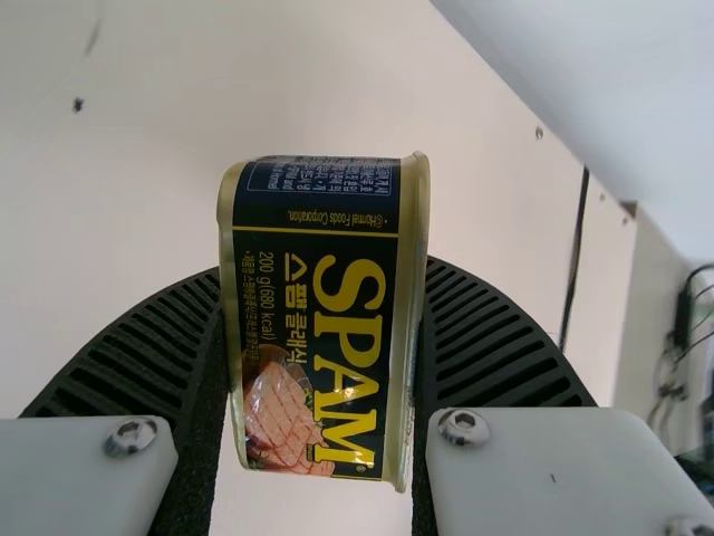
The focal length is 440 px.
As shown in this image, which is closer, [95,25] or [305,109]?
[95,25]

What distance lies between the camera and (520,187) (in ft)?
1.787

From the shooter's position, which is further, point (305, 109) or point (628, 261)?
point (628, 261)

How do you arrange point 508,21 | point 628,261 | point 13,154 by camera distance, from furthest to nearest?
point 628,261 > point 508,21 > point 13,154

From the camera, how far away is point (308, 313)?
103 mm

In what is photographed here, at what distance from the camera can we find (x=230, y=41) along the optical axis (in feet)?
0.908

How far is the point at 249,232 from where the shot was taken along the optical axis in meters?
0.099

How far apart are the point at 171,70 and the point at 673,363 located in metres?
1.405

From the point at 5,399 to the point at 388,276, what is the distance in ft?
0.714

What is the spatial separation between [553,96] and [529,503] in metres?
0.637

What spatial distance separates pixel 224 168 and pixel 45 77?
101 millimetres

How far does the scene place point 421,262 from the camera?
0.099 metres

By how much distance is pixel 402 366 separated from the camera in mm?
105

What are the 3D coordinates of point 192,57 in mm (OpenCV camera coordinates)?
(-100, -123, 261)

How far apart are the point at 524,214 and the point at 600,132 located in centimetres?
22.4

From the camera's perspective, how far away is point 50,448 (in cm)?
6.5

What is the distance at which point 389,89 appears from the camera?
380mm

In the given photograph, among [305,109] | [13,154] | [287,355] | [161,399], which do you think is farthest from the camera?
[305,109]

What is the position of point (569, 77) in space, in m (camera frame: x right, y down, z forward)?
(0.269, -0.232, 0.546)

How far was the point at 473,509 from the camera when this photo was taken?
0.056m

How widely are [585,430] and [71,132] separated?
0.840ft

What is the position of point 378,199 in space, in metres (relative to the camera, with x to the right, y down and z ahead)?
(0.005, -0.014, 0.097)
